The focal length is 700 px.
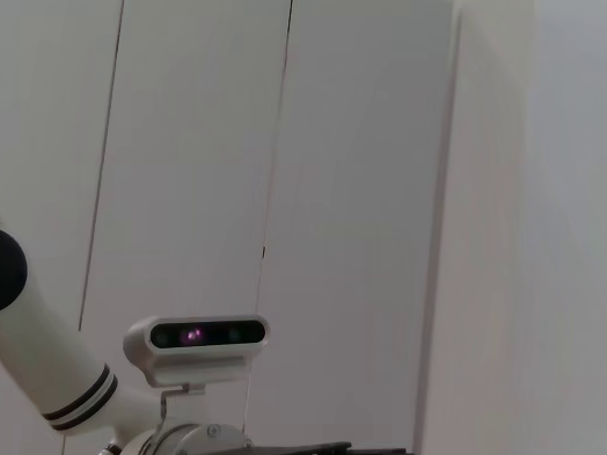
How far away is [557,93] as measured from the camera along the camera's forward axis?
97.8 cm

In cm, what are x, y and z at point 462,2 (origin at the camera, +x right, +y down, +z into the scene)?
(33.9, -47.9, 148.9)

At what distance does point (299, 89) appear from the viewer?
1.51 meters

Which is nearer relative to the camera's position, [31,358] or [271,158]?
[31,358]

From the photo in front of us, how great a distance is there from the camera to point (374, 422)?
4.795ft

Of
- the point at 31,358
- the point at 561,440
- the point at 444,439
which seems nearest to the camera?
the point at 31,358

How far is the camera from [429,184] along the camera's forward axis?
1.50 metres

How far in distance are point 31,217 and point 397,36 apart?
2.817 feet

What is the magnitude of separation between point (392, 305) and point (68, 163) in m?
0.73

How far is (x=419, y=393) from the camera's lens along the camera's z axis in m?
1.47

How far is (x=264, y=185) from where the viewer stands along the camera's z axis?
58.73 inches

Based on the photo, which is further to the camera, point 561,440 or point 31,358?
point 561,440

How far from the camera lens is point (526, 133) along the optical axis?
3.465 ft

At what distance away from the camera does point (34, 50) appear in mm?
1472

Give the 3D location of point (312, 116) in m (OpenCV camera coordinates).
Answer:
(0.019, -0.240, 1.507)

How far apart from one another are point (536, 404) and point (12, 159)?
1110mm

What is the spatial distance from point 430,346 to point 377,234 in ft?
0.85

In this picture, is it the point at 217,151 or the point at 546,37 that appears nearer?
the point at 546,37

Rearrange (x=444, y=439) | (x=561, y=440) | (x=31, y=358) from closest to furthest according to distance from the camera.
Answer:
(x=31, y=358) → (x=561, y=440) → (x=444, y=439)

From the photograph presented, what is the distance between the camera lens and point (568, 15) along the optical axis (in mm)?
970

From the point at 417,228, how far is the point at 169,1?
2.342 feet

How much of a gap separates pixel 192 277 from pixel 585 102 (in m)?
0.87

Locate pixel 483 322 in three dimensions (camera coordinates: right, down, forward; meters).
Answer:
(0.306, 0.161, 1.185)
